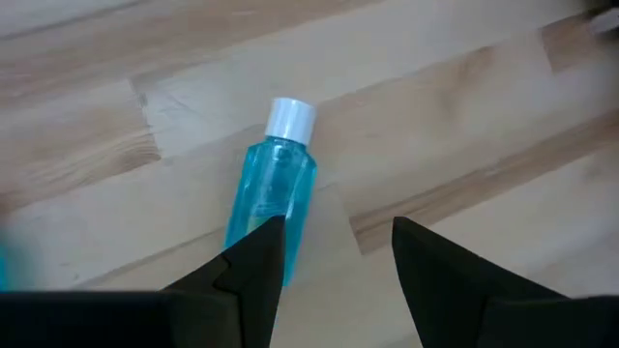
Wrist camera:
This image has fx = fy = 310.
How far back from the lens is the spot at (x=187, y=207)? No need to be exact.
About 16cm.
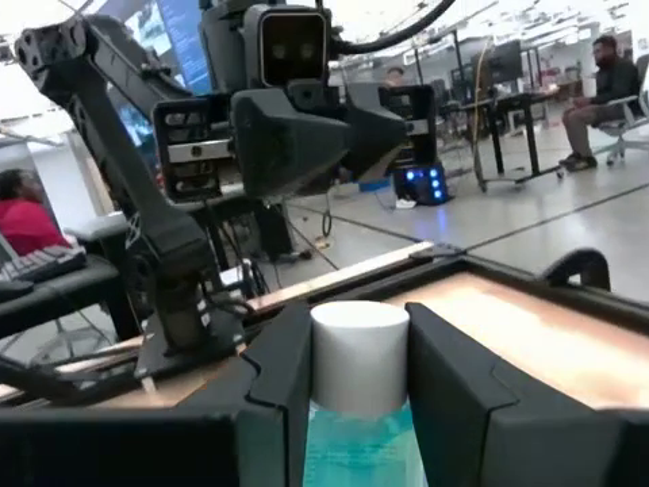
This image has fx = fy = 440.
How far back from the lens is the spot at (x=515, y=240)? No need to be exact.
About 330cm.
